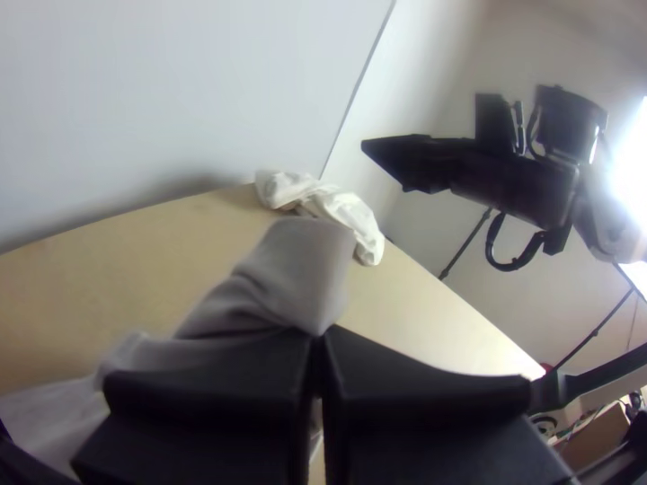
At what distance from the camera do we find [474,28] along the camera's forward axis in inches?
48.25

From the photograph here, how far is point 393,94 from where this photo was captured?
43.44 inches

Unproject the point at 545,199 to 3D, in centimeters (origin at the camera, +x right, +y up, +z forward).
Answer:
(18.8, 3.7, 21.1)

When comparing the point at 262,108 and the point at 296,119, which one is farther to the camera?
the point at 296,119

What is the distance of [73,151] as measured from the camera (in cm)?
39.2

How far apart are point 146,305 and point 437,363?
0.427 meters

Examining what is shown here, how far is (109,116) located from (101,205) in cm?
18.8

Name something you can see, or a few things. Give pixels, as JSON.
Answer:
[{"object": "t-shirt", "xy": [285, 278]}]

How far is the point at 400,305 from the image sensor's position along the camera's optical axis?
1.695 feet

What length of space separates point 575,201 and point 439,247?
168.7 centimetres

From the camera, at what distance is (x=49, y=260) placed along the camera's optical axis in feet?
1.018

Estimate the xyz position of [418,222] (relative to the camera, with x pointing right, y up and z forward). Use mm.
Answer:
(583, 125, 1845)

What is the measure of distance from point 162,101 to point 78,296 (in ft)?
1.257

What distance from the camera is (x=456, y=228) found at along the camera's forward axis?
1.710 metres

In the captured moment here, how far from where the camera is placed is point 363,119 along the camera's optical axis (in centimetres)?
107.1

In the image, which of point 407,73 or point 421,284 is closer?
point 421,284

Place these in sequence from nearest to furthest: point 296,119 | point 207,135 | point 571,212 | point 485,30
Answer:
1. point 571,212
2. point 207,135
3. point 296,119
4. point 485,30

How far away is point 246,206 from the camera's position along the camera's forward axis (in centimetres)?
58.4
